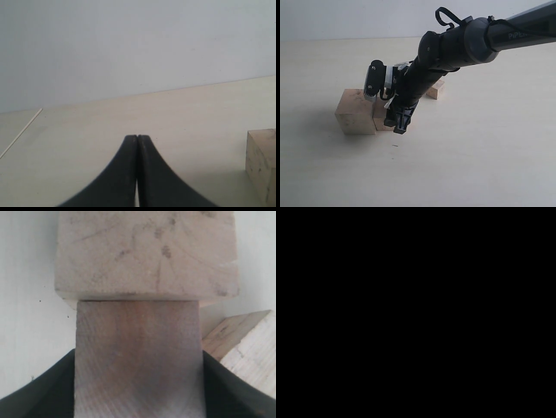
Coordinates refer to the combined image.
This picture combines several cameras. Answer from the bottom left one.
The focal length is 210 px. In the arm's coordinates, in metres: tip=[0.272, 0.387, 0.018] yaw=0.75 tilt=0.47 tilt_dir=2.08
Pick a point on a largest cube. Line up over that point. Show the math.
Largest cube: at (147, 253)
Where the gripper would land: (136, 362)
Gap right in the image ~ -0.001 m
Gap up in the image ~ 0.052 m
Image right, in the arm's axes = (cos(yaw), sin(yaw)) = (cos(0.75), sin(0.75)) = (0.732, 0.682)
Image up, in the arm's axes = (-sin(yaw), cos(yaw)) = (-0.682, 0.732)
Move = gap right * image right + gap up * image up = -0.001 * (0.732, 0.682) + 0.052 * (-0.682, 0.732) = (-0.036, 0.037) m
New position = tip + move = (0.272, 0.387) + (-0.036, 0.037) = (0.236, 0.424) m
Distance to move = sqrt((-0.036)**2 + 0.037**2) = 0.052 m
Lined up to begin with (within 0.02 m)? 0.052 >= 0.02, so no
